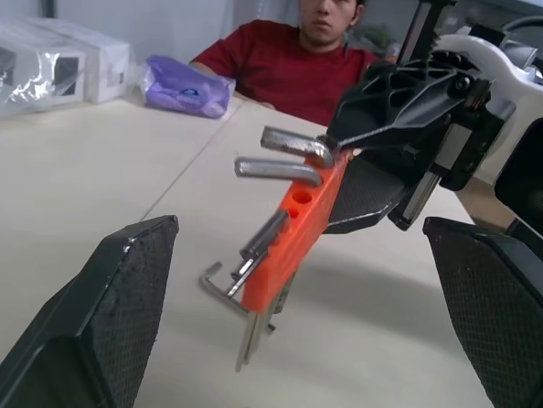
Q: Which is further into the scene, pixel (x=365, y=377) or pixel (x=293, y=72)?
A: Pixel (x=293, y=72).
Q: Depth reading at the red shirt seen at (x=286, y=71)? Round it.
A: About 0.97 m.
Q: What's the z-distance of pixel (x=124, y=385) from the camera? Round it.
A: About 0.07 m.
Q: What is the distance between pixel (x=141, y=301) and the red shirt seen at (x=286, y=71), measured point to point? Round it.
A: About 0.98 m.
